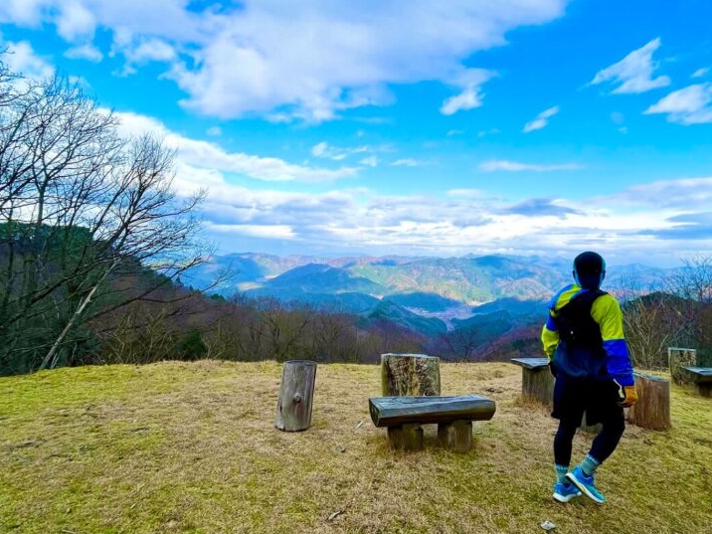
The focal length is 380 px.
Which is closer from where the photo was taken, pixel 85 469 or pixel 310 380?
pixel 85 469

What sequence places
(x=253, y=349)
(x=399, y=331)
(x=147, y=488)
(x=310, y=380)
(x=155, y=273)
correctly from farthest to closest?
(x=399, y=331), (x=253, y=349), (x=155, y=273), (x=310, y=380), (x=147, y=488)

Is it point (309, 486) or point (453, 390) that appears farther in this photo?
point (453, 390)

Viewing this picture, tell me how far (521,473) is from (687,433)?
116 inches

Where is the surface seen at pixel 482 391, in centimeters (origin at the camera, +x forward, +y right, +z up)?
(714, 241, -234)

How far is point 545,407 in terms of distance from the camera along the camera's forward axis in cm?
579

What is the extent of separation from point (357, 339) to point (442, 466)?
43049 mm

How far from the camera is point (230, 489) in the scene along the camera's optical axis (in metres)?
3.49

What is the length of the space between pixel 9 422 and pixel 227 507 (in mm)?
3849

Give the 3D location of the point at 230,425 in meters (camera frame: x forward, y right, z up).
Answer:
(5.12, -1.60, -2.04)

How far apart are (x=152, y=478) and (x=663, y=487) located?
475cm

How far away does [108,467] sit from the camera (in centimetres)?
389

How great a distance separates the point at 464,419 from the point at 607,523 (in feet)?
4.67

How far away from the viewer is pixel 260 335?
3545 cm

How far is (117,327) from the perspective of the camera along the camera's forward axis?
15.4 m

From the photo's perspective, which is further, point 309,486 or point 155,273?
point 155,273

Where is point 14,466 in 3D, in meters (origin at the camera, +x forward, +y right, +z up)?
(3.89, -3.22, -1.90)

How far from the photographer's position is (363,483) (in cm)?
358

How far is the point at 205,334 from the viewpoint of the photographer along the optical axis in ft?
86.4

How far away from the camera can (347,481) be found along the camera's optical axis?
143 inches

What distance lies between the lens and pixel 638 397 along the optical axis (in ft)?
16.3

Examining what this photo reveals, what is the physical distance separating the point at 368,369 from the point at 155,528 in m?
7.06

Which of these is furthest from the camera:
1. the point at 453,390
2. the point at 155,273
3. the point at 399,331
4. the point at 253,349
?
the point at 399,331
